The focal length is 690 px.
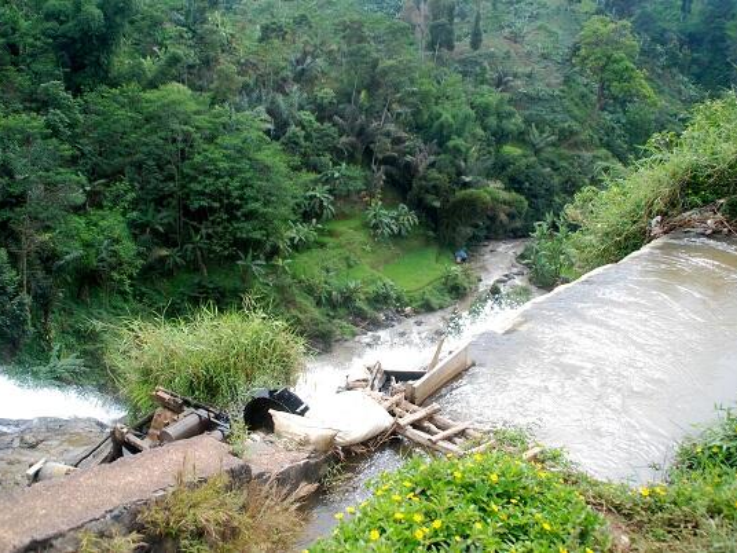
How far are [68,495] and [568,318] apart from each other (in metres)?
4.83

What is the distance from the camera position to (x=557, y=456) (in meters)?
4.37

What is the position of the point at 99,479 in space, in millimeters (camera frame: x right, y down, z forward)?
(-1494, 1127, 3827)

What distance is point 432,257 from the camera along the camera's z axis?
31.0m

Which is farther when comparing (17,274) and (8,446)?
(17,274)

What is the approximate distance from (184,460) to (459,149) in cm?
2916

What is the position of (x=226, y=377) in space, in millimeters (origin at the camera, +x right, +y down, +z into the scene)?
(-1108, 787, 5379)

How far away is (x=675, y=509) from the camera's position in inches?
141

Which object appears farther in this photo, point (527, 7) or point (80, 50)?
point (527, 7)

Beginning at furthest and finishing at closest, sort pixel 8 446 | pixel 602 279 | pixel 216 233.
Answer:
pixel 216 233, pixel 8 446, pixel 602 279

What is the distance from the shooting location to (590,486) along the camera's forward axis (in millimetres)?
3967

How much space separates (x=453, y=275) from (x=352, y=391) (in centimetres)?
2366

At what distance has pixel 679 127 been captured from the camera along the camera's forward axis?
39730 millimetres

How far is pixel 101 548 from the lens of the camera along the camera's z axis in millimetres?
3364

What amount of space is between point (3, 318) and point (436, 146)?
2076 cm

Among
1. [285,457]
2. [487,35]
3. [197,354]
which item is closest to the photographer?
[285,457]

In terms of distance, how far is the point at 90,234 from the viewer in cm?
1986

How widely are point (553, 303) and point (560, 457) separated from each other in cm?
304

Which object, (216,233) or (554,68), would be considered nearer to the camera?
(216,233)

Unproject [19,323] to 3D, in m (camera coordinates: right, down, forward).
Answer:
(-9.07, 1.23, 17.89)

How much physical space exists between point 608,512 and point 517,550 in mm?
1108

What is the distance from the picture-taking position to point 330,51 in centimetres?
3325

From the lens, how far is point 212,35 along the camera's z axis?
92.1ft
